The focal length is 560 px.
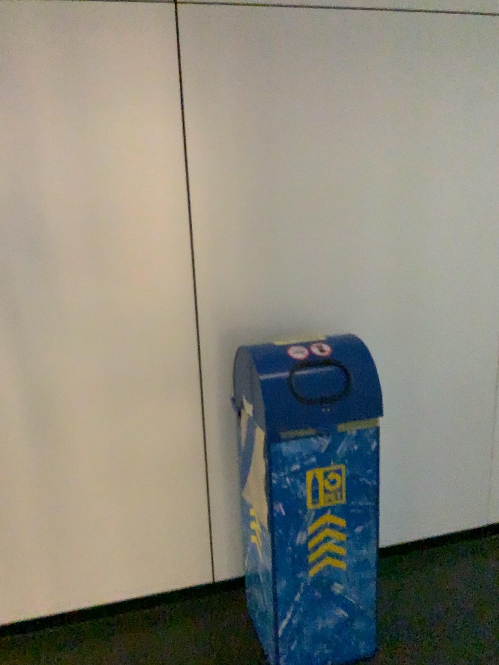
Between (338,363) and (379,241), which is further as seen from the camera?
(379,241)

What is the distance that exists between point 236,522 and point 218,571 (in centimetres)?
23

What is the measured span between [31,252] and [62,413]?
0.56m

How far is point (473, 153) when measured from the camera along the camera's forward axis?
2094 millimetres

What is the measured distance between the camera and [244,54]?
181 cm

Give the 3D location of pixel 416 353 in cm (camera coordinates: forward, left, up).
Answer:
(222, -67, -11)

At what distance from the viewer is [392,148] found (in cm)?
201

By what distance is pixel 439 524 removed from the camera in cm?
244

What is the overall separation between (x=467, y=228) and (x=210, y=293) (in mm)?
1033

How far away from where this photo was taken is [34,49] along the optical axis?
1663mm

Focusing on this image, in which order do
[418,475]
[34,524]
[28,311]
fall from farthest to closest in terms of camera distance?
[418,475] > [34,524] > [28,311]

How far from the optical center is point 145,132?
1.79 meters

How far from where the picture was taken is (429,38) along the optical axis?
1952mm

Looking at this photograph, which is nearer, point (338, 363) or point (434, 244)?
point (338, 363)

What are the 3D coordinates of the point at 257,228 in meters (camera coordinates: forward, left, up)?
(1.95, -0.03, 0.34)

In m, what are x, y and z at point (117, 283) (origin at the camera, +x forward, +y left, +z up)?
(1.88, 0.44, 0.14)

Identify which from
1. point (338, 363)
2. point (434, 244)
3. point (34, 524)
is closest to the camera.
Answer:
point (338, 363)

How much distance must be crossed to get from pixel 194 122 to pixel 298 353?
0.83m

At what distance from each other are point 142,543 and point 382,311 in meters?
1.26

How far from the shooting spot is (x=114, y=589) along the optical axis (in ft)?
6.97

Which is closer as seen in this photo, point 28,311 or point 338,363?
point 338,363

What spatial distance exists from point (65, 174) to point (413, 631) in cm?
198

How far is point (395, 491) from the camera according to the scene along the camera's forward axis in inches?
92.4
